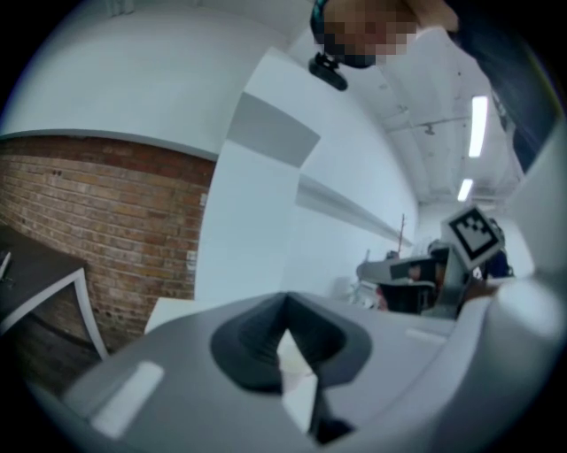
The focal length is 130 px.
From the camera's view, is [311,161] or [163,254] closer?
[163,254]

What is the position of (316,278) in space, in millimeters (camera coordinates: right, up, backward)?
(279, -452, -1084)

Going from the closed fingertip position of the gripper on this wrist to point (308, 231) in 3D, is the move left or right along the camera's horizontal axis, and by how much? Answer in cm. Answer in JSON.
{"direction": "right", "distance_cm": 17.8}

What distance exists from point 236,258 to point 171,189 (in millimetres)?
480

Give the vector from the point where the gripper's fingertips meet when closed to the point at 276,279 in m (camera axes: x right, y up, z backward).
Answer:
(-0.045, -0.221, -0.544)

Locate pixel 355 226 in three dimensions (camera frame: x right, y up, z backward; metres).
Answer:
(0.783, -0.013, -1.359)

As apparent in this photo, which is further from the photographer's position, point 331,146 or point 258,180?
point 331,146

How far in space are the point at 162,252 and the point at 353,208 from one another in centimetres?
151.2

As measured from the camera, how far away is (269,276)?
63.3 centimetres

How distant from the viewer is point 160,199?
1.689 feet

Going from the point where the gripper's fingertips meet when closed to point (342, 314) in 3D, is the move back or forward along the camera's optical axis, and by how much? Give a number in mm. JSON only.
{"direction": "back", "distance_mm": 42}

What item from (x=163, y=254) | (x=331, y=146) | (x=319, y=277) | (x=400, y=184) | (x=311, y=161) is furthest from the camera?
(x=400, y=184)

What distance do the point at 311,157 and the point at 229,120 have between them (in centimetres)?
51.4

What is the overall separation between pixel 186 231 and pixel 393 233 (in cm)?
290.9

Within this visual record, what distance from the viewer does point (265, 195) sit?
23.68 inches

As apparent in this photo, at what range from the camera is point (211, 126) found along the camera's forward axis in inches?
19.47

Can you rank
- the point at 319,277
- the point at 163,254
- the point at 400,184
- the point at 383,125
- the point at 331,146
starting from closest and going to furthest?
1. the point at 163,254
2. the point at 331,146
3. the point at 319,277
4. the point at 383,125
5. the point at 400,184

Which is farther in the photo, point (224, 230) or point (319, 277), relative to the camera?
point (319, 277)

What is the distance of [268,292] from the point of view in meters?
0.635

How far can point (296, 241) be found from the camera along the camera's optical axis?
3.084 feet

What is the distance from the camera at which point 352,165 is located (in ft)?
3.443

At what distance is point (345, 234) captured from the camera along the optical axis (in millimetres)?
1261

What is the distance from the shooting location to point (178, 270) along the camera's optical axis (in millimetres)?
572

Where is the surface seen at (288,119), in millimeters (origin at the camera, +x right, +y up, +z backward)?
(18, 452, -481)

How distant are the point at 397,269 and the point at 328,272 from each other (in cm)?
112.7

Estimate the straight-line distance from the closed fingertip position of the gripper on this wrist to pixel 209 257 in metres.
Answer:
0.498

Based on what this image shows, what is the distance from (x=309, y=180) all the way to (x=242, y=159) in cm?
44.1
